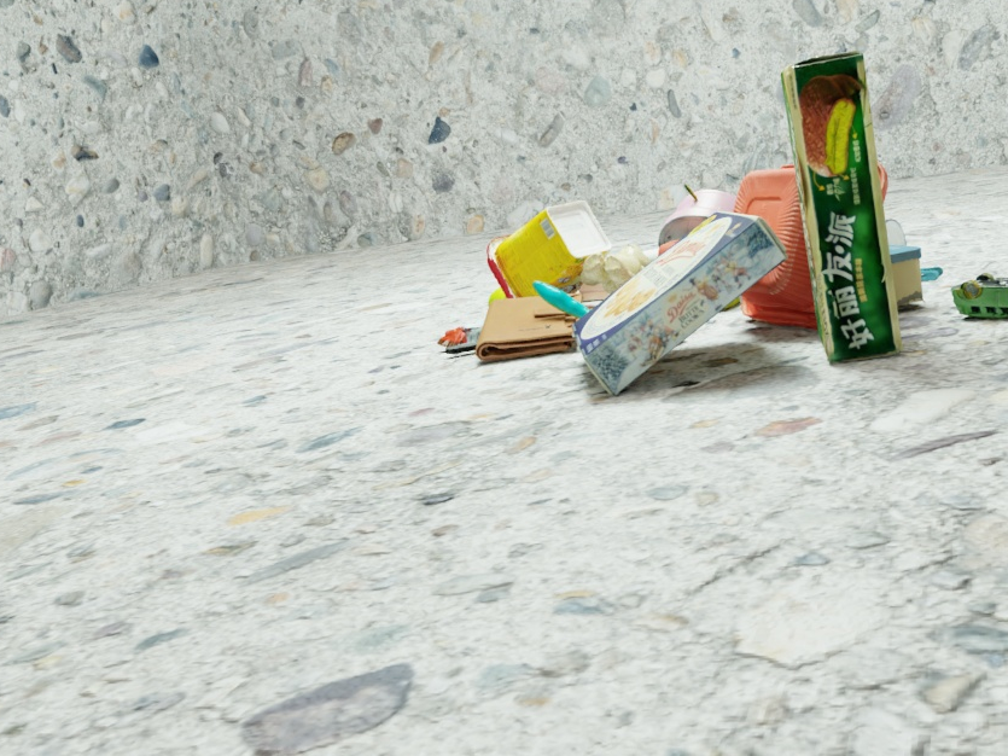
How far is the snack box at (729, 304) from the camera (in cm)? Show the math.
Edges: (669, 244), (739, 307)
Real size ≈ 10.6 cm
Size in pixels = √((739 − 669)² + (307 − 244)²) = 94 px
Focal length ≈ 1110 px
Depth = focal length × real size ÷ size in pixels = 1110 × 10.6 ÷ 94 = 125.2 cm
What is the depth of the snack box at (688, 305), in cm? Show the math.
Edges: (587, 366), (765, 223)
Real size ≈ 19.8 cm
Size in pixels = √((765 − 587)² + (366 − 223)²) = 228 px
Depth = focal length × real size ÷ size in pixels = 1110 × 19.8 ÷ 228 = 96.4 cm
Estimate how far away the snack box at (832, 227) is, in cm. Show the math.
Edges: (821, 56), (864, 358)
Real size ≈ 25.0 cm
Size in pixels = √((864 − 821)² + (358 − 56)²) = 305 px
Depth = focal length × real size ÷ size in pixels = 1110 × 25.0 ÷ 305 = 91.0 cm
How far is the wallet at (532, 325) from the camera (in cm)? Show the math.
Edges: (480, 331), (576, 319)
Real size ≈ 10.2 cm
Size in pixels = √((576 − 480)² + (331 − 319)²) = 97 px
Depth = focal length × real size ÷ size in pixels = 1110 × 10.2 ÷ 97 = 116.7 cm
